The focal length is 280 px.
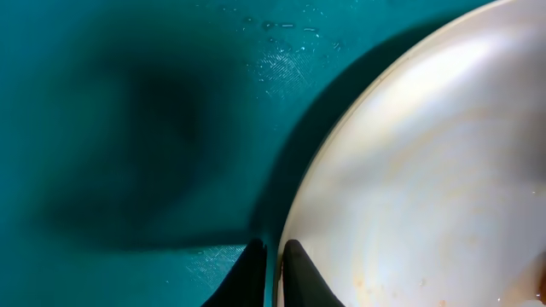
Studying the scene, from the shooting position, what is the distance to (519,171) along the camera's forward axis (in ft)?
0.39

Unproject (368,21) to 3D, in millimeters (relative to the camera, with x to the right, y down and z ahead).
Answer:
(31, -44, 91)

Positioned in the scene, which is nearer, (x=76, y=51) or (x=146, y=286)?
(x=76, y=51)

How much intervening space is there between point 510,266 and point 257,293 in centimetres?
13.6

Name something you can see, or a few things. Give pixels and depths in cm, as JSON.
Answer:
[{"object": "tray", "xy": [128, 128], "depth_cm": 8.5}, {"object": "plate", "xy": [427, 188], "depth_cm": 11.0}]

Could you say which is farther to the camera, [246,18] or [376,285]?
[376,285]

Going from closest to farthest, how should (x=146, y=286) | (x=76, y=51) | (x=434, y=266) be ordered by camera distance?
(x=76, y=51) < (x=146, y=286) < (x=434, y=266)

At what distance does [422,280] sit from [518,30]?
105mm

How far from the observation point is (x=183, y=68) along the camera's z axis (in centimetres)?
8.4

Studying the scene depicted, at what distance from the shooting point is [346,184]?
10.0cm

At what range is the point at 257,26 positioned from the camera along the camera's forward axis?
8.5 centimetres

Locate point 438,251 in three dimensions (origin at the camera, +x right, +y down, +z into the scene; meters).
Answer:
(0.072, 0.042, 0.120)

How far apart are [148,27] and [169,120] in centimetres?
2.7

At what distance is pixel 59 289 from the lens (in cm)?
9.4

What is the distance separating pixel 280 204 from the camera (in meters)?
0.10

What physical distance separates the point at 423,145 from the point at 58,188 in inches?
4.96

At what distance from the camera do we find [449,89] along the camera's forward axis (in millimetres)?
100

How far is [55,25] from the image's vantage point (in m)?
0.07
